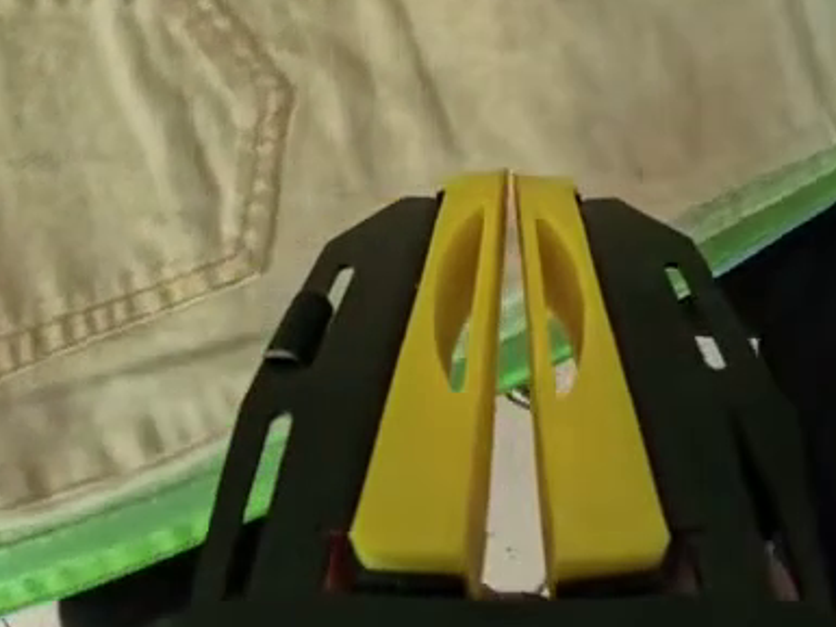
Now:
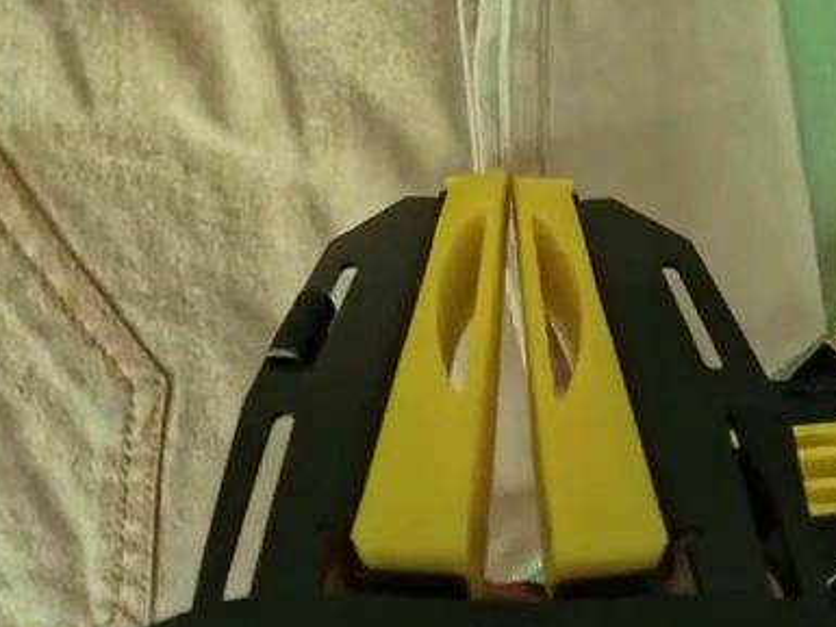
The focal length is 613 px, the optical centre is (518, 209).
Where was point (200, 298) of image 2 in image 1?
[312, 41]
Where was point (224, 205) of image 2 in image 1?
out of view
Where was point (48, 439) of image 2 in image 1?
[207, 120]
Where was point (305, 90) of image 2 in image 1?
out of view
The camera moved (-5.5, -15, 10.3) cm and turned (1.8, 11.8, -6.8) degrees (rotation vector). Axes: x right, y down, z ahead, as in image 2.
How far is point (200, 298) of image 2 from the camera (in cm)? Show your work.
Match in image 1: (312, 41)
Lens distortion: too large to triangulate
Depth by eye ≈ 23.3 cm
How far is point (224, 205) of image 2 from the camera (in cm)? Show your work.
Match in image 1: out of view, so can't triangulate
Depth by eye ≈ 24.1 cm
